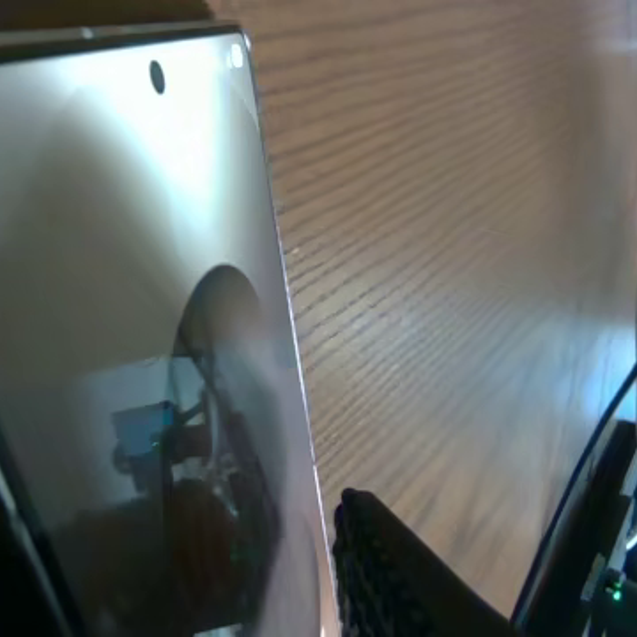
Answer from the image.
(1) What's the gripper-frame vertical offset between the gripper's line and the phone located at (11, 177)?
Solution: Up 5.8 centimeters.
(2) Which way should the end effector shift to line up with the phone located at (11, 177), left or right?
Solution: Left.
